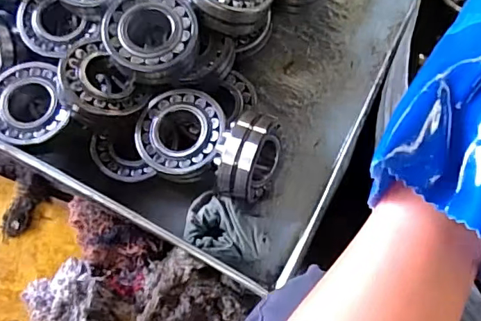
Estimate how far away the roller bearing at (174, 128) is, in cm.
64.6
